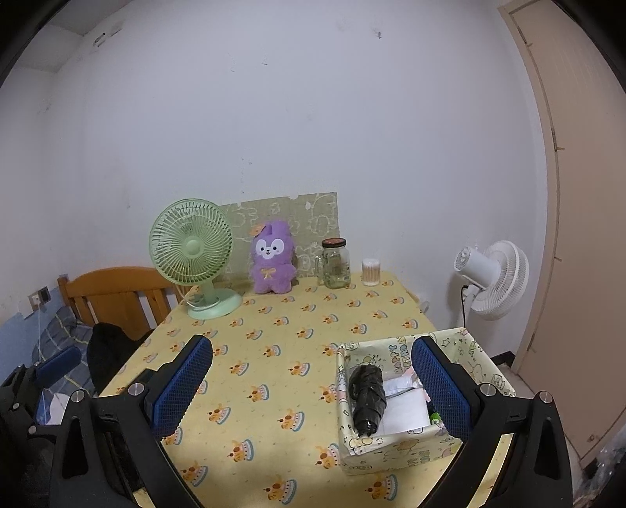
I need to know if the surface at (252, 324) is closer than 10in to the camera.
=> no
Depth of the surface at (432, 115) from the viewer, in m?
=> 0.645m
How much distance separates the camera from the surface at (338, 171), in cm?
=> 72.3cm
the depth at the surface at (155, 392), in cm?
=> 6.3cm
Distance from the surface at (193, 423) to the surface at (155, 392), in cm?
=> 32.5cm
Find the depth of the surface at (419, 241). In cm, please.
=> 79.8cm
